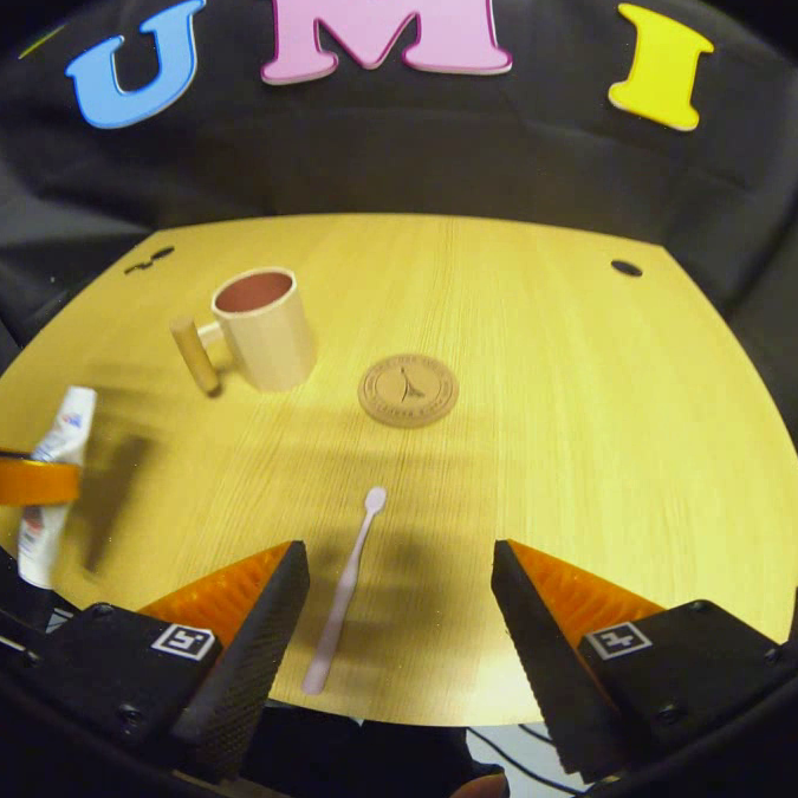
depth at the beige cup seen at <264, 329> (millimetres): 297
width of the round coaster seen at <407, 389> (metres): 0.090
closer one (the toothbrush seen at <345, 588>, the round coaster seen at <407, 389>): toothbrush
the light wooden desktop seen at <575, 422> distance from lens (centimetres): 30.0
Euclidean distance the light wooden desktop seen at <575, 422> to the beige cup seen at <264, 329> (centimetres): 27.9
